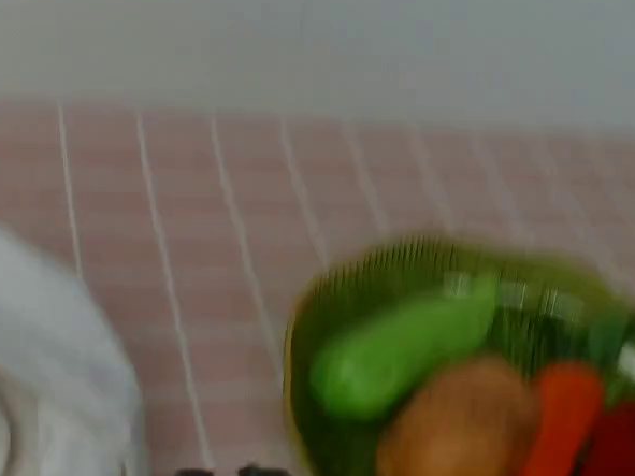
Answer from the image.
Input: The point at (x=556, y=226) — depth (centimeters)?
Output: 65.9 cm
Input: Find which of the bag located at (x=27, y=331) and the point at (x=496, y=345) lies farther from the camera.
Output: The point at (x=496, y=345)
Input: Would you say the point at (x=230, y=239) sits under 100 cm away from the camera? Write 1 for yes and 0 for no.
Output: 1
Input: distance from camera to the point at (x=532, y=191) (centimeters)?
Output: 67.5 cm
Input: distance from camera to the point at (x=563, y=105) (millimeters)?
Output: 692 mm
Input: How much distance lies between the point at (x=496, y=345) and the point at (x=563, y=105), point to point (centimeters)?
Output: 23.4 cm
